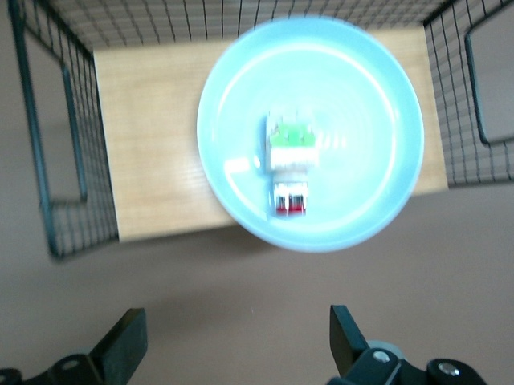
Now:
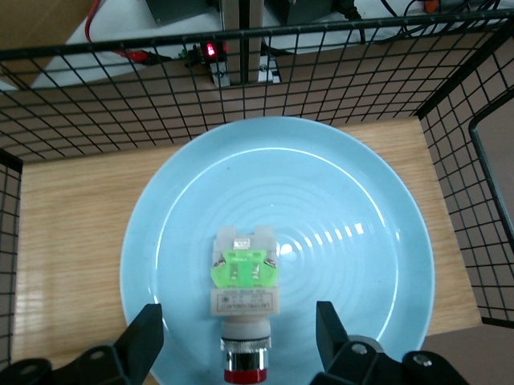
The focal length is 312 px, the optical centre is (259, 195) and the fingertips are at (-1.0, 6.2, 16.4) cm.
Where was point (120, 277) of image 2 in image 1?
[199, 142]
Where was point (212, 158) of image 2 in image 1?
[260, 52]
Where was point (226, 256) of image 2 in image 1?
[279, 124]
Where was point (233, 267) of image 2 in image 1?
[285, 132]
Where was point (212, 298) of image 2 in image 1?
[270, 155]
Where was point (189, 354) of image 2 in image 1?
[250, 201]
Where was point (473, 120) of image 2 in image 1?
[470, 31]
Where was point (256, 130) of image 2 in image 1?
[297, 30]
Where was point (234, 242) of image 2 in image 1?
[283, 117]
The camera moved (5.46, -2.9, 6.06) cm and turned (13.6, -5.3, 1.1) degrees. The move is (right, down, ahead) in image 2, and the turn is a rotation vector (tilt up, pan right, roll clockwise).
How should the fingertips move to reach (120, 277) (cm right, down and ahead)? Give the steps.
Same point in image 1: (199, 142)
Lens distortion: small
Corrected for the turn = (199, 142) rotated by (-13.6, 5.3, -1.1) degrees = (229, 218)
Shift in x = 229 - 120 = 109 px
Pixels from centre = 229 - 259 = -30 px
Depth = (focal length * move right - pixels from centre * move ahead) / shift = (312 * 5.46 - (-30) * 6.06) / 109 = (1703.52 - (-181.8)) / 109 = 1885.32 / 109 = 17.3 cm
Right of the camera = (x - centre x) * depth / focal length = (120 - 259) * 17.3 / 312 = -7.7 cm
Down from the camera = (y - centre y) * depth / focal length = (277 - 195) * 17.3 / 312 = 4.5 cm
Offset = (right, down, depth) - fingertips = (-7.7, 4.5, 17.3) - (-1.0, 6.2, 16.4) = (-6.7, -1.7, 0.9) cm
Between the fingers? no
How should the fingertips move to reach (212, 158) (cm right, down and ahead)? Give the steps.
Same point in image 1: (260, 52)
Lens distortion: small
Corrected for the turn = (260, 52) rotated by (-13.6, 5.3, -1.1) degrees = (286, 134)
Shift in x = 286 - 212 = 74 px
Pixels from centre = 286 - 259 = 27 px
Depth = (focal length * move right - pixels from centre * move ahead) / shift = (312 * 5.46 - 27 * 6.06) / 74 = (1703.52 - 163.62) / 74 = 1539.9 / 74 = 20.8 cm
Right of the camera = (x - centre x) * depth / focal length = (212 - 259) * 20.8 / 312 = -3.1 cm
Down from the camera = (y - centre y) * depth / focal length = (158 - 195) * 20.8 / 312 = -2.5 cm
Offset = (right, down, depth) - fingertips = (-3.1, -2.5, 20.8) - (-1.0, 6.2, 16.4) = (-2.1, -8.7, 4.4) cm
Between the fingers? no
